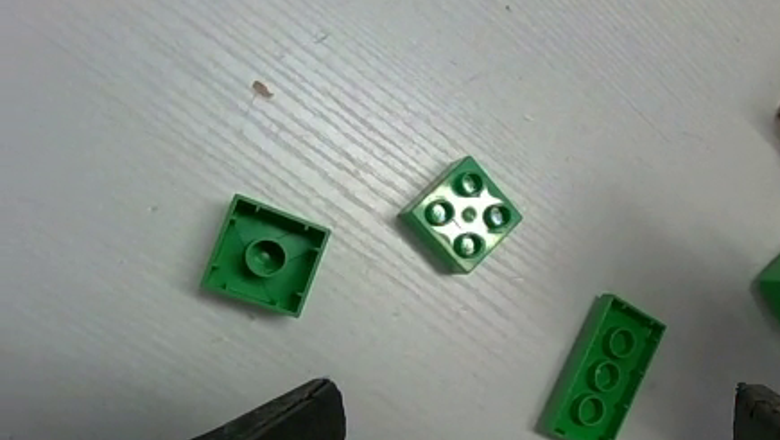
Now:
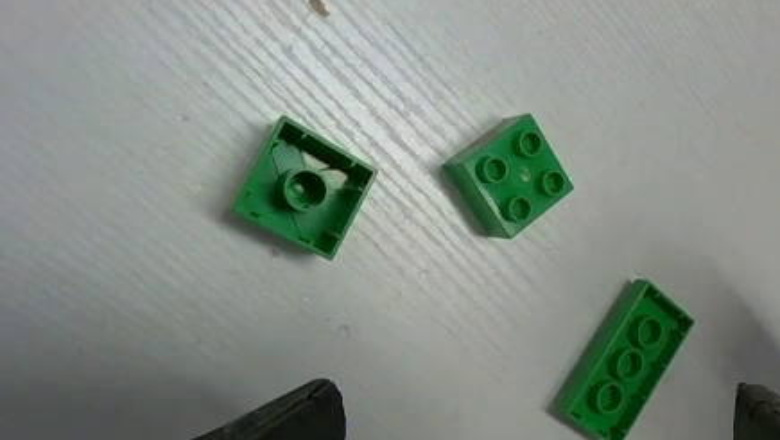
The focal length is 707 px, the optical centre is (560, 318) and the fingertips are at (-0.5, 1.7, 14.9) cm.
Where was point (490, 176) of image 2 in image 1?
[438, 219]
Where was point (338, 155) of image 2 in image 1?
[291, 221]
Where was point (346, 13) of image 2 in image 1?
[288, 91]
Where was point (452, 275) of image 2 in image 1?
[422, 315]
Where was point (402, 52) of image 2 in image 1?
[345, 118]
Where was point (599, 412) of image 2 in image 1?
[583, 425]
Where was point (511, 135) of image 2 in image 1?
[455, 178]
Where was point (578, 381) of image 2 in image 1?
[559, 398]
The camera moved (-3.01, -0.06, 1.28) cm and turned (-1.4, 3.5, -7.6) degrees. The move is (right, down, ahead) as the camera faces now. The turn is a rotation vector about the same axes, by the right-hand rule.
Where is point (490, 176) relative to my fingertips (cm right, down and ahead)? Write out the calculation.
Match in image 1: (438, 219)
Lens distortion: small
Corrected for the turn = (438, 219) rotated by (1.4, -3.5, 7.6) degrees = (408, 182)
Disparity in x = 408 - 490 = -82 px
Pixels from centre = 408 - 560 = -152 px
Depth = (focal length * move right - pixels from centre * move ahead) / disparity = (707 * (-3.01) - (-152) * 1.28) / (-82) = (-2128.07 - (-194.56)) / (-82) = -1933.51 / (-82) = 23.6 cm
Right of the camera = (x - centre x) * depth / focal length = (490 - 560) * 23.6 / 707 = -2.3 cm
Down from the camera = (y - centre y) * depth / focal length = (176 - 318) * 23.6 / 707 = -4.7 cm
Offset = (right, down, depth) - fingertips = (-2.3, -4.7, 23.6) - (-0.5, 1.7, 14.9) = (-1.8, -6.4, 8.7) cm
Between the fingers? no
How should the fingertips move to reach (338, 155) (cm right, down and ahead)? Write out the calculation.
Match in image 1: (291, 221)
Lens distortion: small
Corrected for the turn = (291, 221) rotated by (1.4, -3.5, 7.6) degrees = (256, 162)
Disparity in x = 256 - 338 = -82 px
Pixels from centre = 256 - 560 = -304 px
Depth = (focal length * move right - pixels from centre * move ahead) / disparity = (707 * (-3.01) - (-304) * 1.28) / (-82) = (-2128.07 - (-389.12)) / (-82) = -1738.95 / (-82) = 21.2 cm
Right of the camera = (x - centre x) * depth / focal length = (338 - 560) * 21.2 / 707 = -6.7 cm
Down from the camera = (y - centre y) * depth / focal length = (155 - 318) * 21.2 / 707 = -4.9 cm
Offset = (right, down, depth) - fingertips = (-6.7, -4.9, 21.2) - (-0.5, 1.7, 14.9) = (-6.2, -6.6, 6.3) cm
Between the fingers? no
